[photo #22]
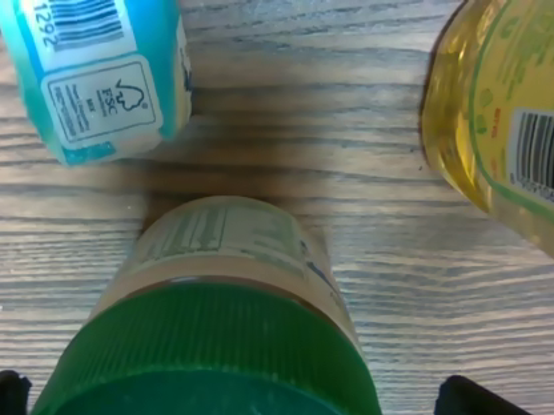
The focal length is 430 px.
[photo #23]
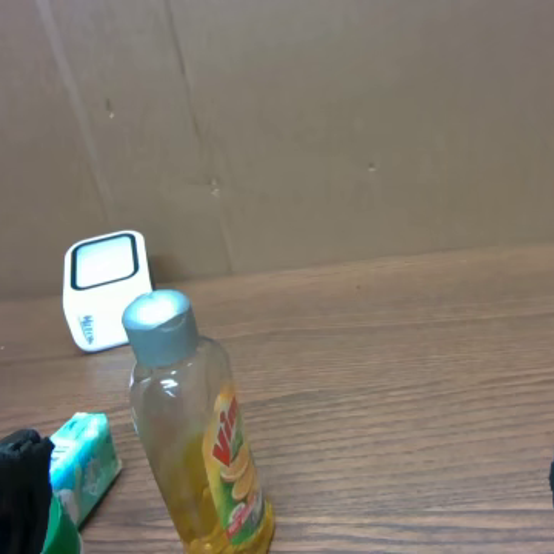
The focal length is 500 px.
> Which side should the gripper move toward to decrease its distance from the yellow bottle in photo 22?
Right
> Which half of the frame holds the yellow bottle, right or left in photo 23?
Left
